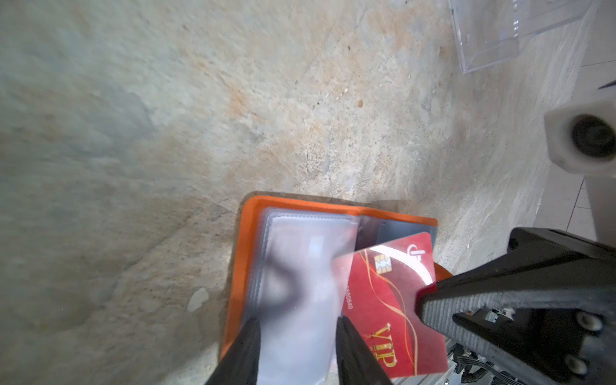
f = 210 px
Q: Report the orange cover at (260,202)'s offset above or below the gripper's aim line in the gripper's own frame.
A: Move 2 inches up.
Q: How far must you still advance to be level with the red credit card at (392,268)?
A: Still 1 inch.
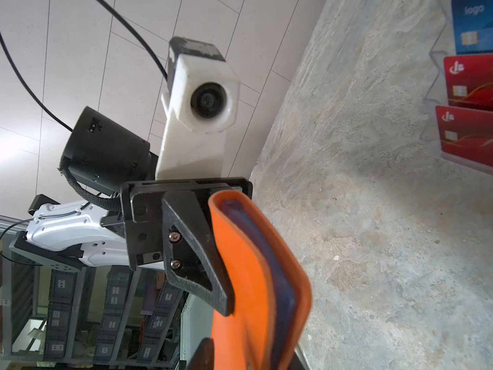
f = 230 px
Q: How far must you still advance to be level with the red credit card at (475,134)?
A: Still 5 inches.
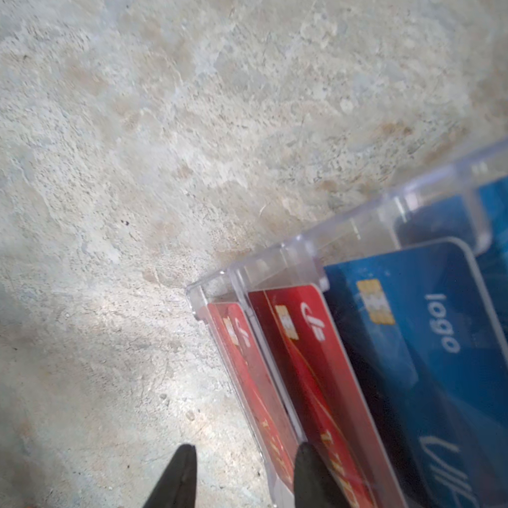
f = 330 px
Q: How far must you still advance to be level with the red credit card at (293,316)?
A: Still 1 inch.
